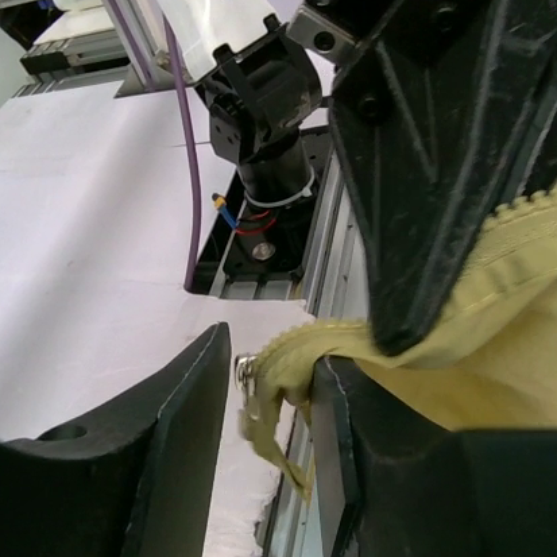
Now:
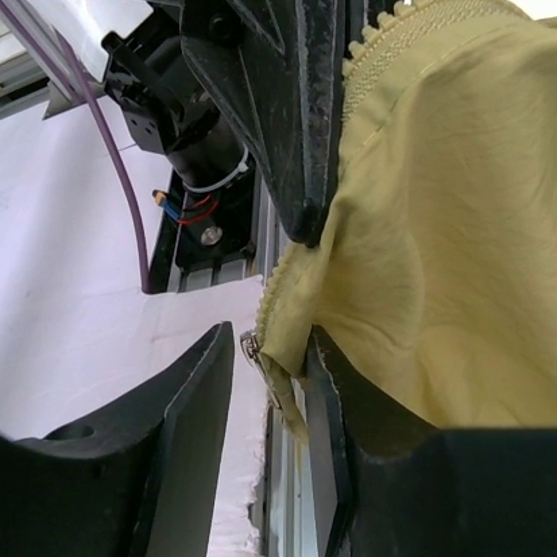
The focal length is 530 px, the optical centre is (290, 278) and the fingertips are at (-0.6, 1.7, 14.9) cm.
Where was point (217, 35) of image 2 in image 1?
[364, 111]
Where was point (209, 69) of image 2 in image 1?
[347, 142]
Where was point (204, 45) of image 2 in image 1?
[347, 113]
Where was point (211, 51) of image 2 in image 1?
[351, 123]
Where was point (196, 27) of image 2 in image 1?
[346, 94]
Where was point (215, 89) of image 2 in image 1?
[345, 163]
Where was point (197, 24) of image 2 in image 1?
[348, 93]
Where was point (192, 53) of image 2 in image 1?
[336, 119]
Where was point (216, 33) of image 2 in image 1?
[364, 108]
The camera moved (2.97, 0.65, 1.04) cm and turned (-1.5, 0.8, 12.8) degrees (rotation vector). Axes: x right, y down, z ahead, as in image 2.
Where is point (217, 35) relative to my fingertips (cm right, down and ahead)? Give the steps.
Match in image 1: (364, 111)
Lens distortion: small
Corrected for the turn = (364, 111) rotated by (1.5, -0.8, -12.8) degrees = (317, 84)
Disparity in x = 317 - 217 = 100 px
Pixels from centre = 317 - 290 = 27 px
Depth = (focal length * move right - pixels from centre * move ahead) / disparity = (530 * 2.97 - 27 * 1.04) / 100 = (1574.1 - 28.08) / 100 = 1546.02 / 100 = 15.5 cm
Right of the camera = (x - centre x) * depth / focal length = (217 - 290) * 15.5 / 530 = -2.1 cm
Down from the camera = (y - centre y) * depth / focal length = (35 - 278) * 15.5 / 530 = -7.1 cm
Offset = (right, down, depth) - fingertips = (-2.1, -7.1, 15.5) - (-0.6, 1.7, 14.9) = (-1.5, -8.8, 0.6) cm
Would closing now pinch that exact spot? no
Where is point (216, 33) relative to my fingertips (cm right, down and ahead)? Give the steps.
Match in image 1: (364, 108)
Lens distortion: small
Corrected for the turn = (364, 108) rotated by (1.5, -0.8, -12.8) degrees = (316, 81)
Disparity in x = 316 - 216 = 100 px
Pixels from centre = 316 - 290 = 26 px
Depth = (focal length * move right - pixels from centre * move ahead) / disparity = (530 * 2.97 - 26 * 1.04) / 100 = (1574.1 - 27.04) / 100 = 1547.06 / 100 = 15.5 cm
Right of the camera = (x - centre x) * depth / focal length = (216 - 290) * 15.5 / 530 = -2.2 cm
Down from the camera = (y - centre y) * depth / focal length = (33 - 278) * 15.5 / 530 = -7.2 cm
Offset = (right, down, depth) - fingertips = (-2.2, -7.2, 15.5) - (-0.6, 1.7, 14.9) = (-1.6, -8.9, 0.6) cm
Would closing now pinch that exact spot? no
